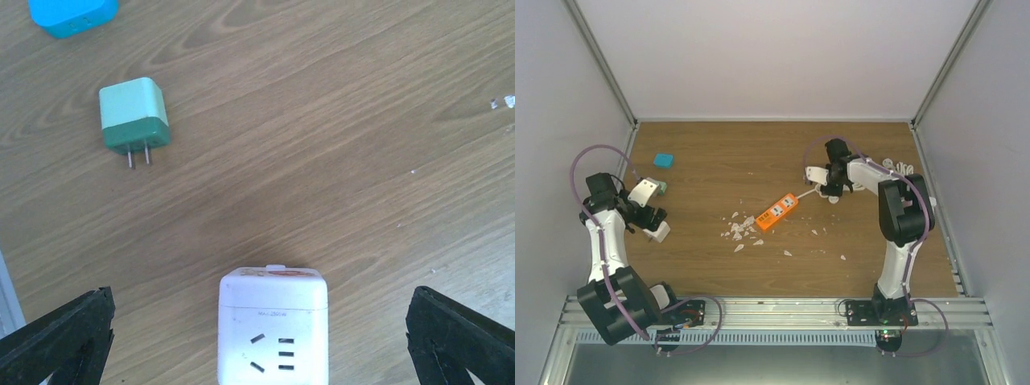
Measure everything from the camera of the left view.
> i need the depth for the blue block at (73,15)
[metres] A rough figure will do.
0.24 m.
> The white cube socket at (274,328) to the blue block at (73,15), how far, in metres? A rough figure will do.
0.27 m.
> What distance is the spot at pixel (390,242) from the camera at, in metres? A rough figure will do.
0.21 m.
